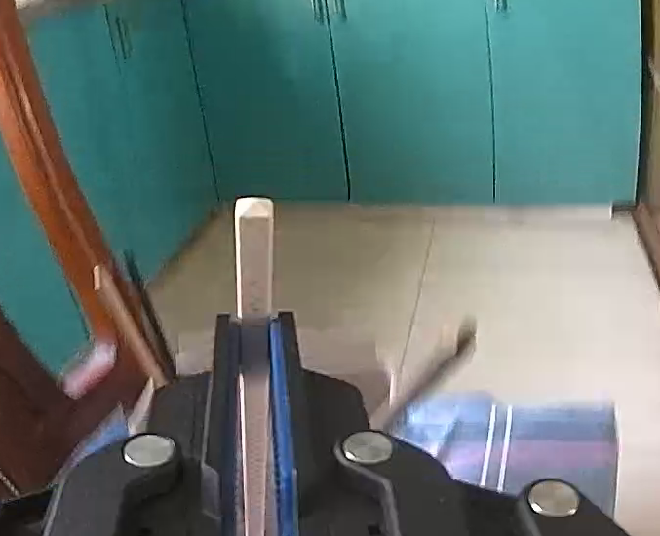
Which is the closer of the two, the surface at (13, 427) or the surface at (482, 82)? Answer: the surface at (13, 427)
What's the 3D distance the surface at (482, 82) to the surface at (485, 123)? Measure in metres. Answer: 0.12 meters
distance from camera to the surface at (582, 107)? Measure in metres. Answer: 1.47 meters
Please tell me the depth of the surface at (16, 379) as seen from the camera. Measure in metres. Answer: 0.38 meters
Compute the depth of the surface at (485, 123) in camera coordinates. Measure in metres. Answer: 1.56 meters
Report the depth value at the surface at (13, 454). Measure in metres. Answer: 0.38 meters
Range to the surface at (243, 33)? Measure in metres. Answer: 1.57 meters
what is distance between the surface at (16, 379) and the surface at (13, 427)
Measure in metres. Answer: 0.04 meters
